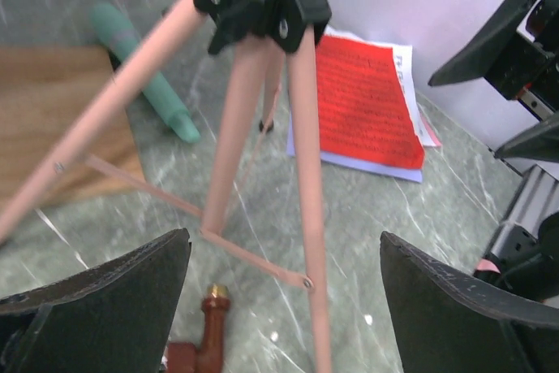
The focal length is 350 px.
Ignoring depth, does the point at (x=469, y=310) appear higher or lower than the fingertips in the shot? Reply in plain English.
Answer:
In the shot, the point at (x=469, y=310) appears lower than the fingertips.
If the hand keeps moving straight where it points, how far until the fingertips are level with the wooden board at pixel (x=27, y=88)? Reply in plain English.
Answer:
About 252 millimeters, forward only.
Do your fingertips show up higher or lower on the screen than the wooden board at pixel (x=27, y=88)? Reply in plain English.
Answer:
In the frame, the fingertips appear lower than the wooden board at pixel (x=27, y=88).
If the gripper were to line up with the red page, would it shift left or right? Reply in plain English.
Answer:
It's right for the red page.
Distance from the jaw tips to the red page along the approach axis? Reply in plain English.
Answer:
That'd be 352 millimeters.
